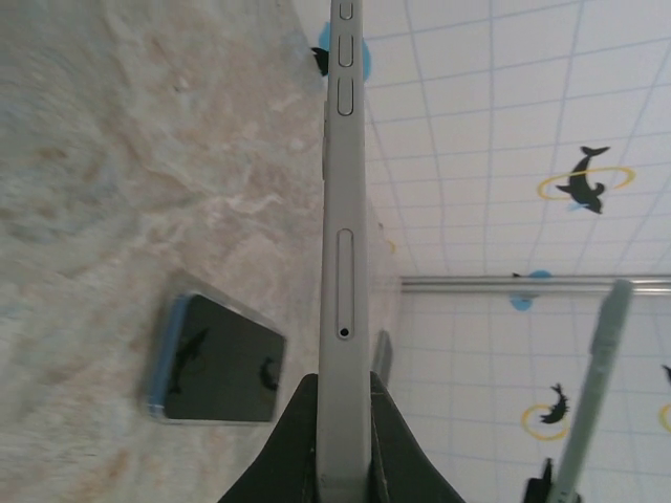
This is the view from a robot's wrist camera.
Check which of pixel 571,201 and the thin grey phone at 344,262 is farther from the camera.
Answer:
pixel 571,201
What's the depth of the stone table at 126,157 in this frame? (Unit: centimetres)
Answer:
I'd say 21.1 centimetres.
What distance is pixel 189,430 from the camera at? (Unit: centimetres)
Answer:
It's 25.1 centimetres away.
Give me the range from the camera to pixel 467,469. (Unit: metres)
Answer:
That's 0.812 metres.
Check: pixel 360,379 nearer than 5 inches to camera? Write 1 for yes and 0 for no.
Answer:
1
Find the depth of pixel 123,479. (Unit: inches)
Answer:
Around 8.0 inches.
